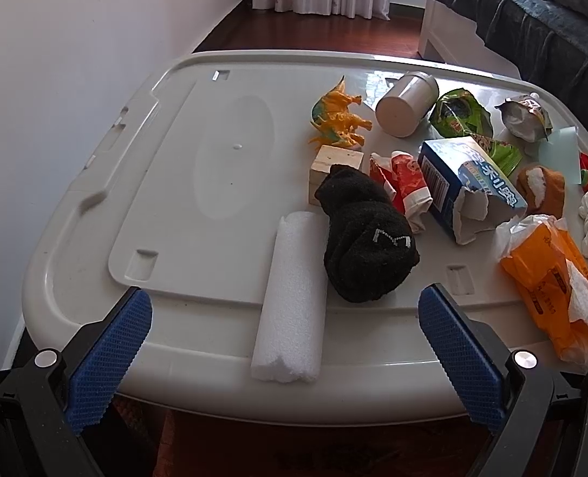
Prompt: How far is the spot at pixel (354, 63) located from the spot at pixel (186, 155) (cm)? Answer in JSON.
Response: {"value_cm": 28.0}

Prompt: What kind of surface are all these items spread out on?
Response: They are on a pale, smooth surface with rounded corners and a raised rim, which looks like plastic.

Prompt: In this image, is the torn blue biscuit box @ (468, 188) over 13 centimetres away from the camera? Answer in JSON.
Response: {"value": true}

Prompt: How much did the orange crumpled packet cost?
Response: I can't tell its price from the photo.

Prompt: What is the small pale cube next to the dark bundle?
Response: It looks like a plain wooden block.

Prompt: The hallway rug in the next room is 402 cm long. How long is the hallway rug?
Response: 402 cm

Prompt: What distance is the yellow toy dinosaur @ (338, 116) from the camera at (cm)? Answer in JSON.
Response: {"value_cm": 28.6}

